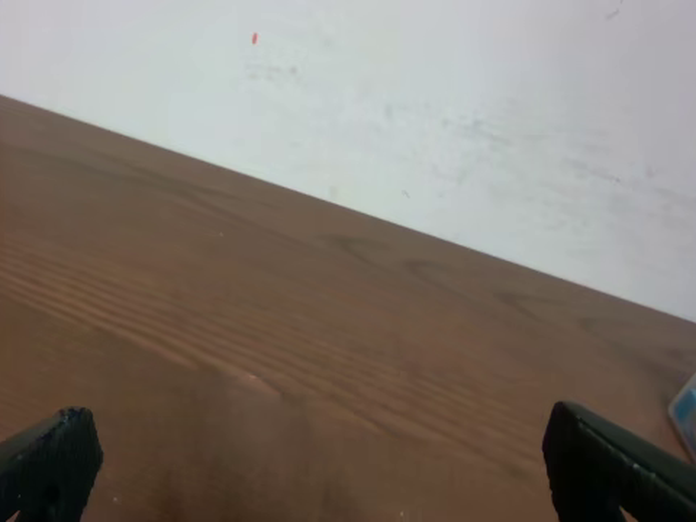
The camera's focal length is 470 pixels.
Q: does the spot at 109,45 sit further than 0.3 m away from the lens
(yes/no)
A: Yes
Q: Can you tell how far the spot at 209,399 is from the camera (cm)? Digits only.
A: 30.3
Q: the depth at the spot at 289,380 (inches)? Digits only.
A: 13.3
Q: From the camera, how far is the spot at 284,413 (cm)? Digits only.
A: 31.2
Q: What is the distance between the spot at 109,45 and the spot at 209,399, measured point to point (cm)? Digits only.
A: 50.9
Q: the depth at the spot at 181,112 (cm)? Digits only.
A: 60.6
